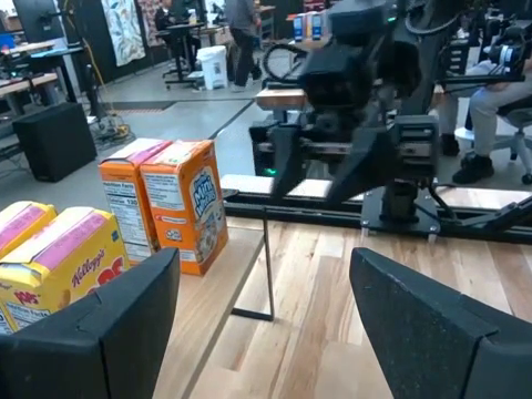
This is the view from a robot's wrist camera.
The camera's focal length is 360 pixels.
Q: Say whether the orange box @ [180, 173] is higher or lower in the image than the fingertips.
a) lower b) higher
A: b
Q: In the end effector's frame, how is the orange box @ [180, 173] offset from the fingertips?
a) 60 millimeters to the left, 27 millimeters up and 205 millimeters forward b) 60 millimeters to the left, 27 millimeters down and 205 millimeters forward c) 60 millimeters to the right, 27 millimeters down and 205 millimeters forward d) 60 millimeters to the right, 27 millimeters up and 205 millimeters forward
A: b
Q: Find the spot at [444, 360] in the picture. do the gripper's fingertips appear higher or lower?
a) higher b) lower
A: a
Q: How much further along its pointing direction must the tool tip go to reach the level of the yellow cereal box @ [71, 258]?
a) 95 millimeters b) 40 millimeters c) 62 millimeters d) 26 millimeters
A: a
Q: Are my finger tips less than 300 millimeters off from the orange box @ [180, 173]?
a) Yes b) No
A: a
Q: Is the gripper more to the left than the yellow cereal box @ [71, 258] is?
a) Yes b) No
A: b
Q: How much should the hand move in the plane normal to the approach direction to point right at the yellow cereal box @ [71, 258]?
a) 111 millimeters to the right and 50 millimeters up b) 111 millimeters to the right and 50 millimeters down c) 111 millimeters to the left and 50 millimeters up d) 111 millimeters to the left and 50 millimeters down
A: d
